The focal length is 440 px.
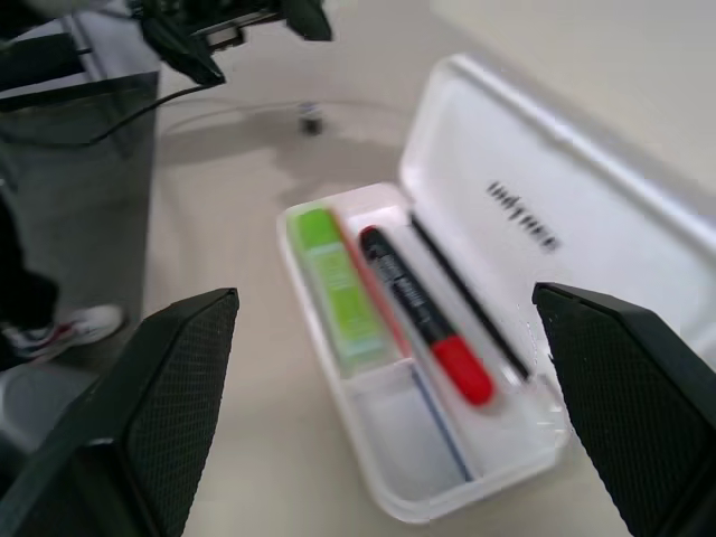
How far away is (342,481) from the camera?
0.182 meters

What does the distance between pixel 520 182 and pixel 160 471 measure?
0.623 ft

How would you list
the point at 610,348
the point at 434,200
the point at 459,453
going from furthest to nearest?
the point at 434,200
the point at 459,453
the point at 610,348

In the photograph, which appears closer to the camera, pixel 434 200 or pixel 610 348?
pixel 610 348

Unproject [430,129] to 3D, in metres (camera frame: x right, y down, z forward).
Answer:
(0.047, -0.083, 0.263)

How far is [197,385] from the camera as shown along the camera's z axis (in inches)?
3.00

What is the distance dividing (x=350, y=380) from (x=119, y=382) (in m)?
0.158

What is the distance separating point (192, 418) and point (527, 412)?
0.164m

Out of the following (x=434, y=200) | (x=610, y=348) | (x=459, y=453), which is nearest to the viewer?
(x=610, y=348)

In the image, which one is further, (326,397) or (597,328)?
(326,397)

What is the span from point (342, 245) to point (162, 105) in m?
0.288

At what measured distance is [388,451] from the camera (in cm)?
19.0

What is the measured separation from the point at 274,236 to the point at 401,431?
152 mm

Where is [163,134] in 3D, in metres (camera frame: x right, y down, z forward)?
(-0.167, -0.119, 0.392)

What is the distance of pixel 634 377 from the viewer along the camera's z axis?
6.8cm

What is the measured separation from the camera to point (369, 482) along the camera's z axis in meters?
0.180

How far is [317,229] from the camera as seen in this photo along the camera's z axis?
0.271 m

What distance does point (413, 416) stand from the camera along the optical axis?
0.655 feet

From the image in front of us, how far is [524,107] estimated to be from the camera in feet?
0.643

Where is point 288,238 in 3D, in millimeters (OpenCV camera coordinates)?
(-40, -18, 283)

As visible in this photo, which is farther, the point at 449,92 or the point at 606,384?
the point at 449,92

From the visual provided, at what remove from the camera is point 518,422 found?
0.192 metres

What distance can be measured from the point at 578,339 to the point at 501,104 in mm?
158
